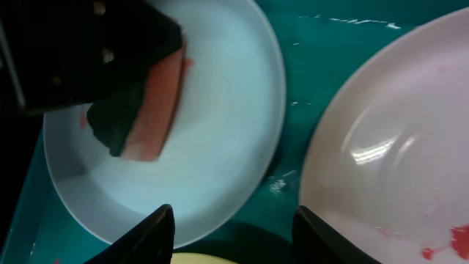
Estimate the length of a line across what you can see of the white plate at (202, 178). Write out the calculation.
True size ≈ 17.5 cm
Edge pixels: (82, 224), (271, 27)
Apparent size = √((271 − 82)² + (224 − 27)²) = 273 px
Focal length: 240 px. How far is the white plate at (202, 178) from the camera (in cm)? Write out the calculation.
Distance from the camera = focal length × true size ÷ apparent size = 240 × 17.5 ÷ 273 = 15.4 cm
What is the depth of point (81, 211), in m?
0.17
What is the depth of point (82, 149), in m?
0.19
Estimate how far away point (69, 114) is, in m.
0.20
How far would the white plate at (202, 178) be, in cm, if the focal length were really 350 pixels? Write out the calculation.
Distance from the camera = focal length × true size ÷ apparent size = 350 × 17.5 ÷ 273 = 22.4 cm
